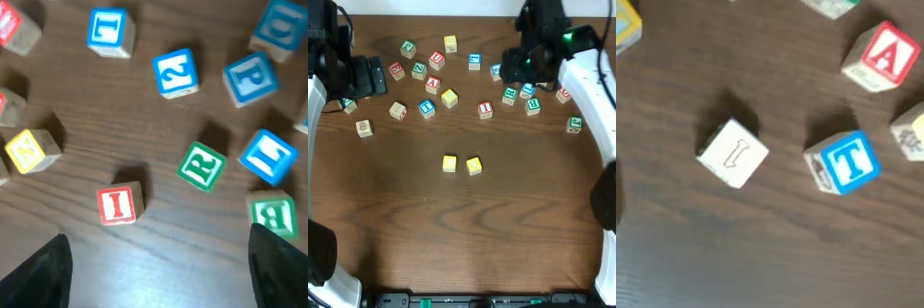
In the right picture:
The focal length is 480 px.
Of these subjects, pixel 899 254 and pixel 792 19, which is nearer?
pixel 792 19

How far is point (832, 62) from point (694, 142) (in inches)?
4.17

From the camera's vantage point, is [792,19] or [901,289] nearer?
[792,19]

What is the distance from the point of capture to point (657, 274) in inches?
11.71

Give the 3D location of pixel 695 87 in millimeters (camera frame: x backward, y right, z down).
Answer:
(-305, -48, -42)

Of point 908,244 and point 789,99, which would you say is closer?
point 789,99

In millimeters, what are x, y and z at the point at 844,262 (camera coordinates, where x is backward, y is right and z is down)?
(-334, 49, 74)

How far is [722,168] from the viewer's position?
10.99 inches

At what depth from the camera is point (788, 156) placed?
32.2cm

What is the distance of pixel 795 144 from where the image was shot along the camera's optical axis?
12.74 inches

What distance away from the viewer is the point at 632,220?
0.961 ft

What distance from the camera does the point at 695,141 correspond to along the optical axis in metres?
0.305

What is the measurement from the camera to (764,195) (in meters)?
0.318

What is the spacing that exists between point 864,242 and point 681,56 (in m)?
0.176

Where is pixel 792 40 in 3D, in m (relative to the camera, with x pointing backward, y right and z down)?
(-0.323, 0.013, -0.073)

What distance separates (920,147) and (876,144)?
0.094 feet

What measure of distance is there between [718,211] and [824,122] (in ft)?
0.304

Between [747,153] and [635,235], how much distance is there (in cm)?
8.9

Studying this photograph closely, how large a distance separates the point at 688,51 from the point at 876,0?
131 mm

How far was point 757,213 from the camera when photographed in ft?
1.038

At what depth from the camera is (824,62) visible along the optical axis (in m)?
0.329
